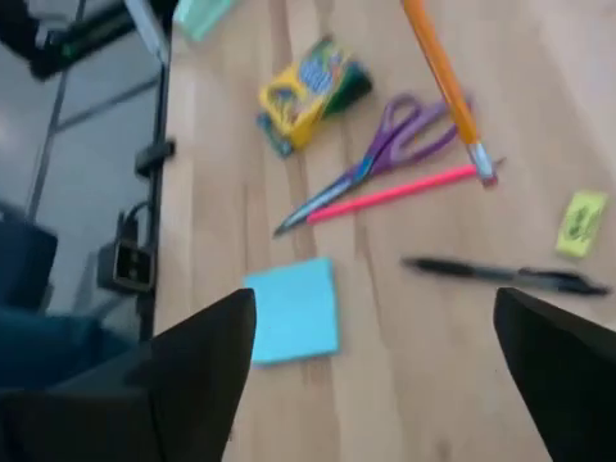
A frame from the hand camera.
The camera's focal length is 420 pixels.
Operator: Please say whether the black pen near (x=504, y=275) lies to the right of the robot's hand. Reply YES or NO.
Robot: YES
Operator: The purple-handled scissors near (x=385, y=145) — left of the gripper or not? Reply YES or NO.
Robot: NO
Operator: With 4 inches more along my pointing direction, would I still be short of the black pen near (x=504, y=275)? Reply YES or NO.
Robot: YES
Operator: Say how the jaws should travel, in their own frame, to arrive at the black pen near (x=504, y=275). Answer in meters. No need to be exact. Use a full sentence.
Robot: The fingertips will meet the black pen near (x=504, y=275) after a gripper-frame move of 0.11 meters right, 0.08 meters down and 0.17 meters forward.
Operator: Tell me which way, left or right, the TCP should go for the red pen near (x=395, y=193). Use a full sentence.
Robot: The lateral correction needed for the red pen near (x=395, y=193) is to the right.
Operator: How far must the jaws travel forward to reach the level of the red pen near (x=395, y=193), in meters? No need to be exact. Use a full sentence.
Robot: The forward offset of the red pen near (x=395, y=193) from the gripper's fingertips along the tool axis is 0.25 meters.
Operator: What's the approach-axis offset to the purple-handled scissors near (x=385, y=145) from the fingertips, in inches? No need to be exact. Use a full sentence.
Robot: The remaining forward travel before the fingers are even with the purple-handled scissors near (x=385, y=145) is 11 inches.
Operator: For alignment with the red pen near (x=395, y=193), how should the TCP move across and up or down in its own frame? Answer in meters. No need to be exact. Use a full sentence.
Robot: The sideways and vertical offset from the gripper's axis to the red pen near (x=395, y=193) is 0.04 meters right and 0.04 meters down.
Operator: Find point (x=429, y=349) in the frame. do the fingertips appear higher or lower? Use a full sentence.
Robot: The fingertips are higher in the frame.
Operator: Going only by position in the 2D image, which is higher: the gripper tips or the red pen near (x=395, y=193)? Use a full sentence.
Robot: The red pen near (x=395, y=193) is higher in the 2D image.
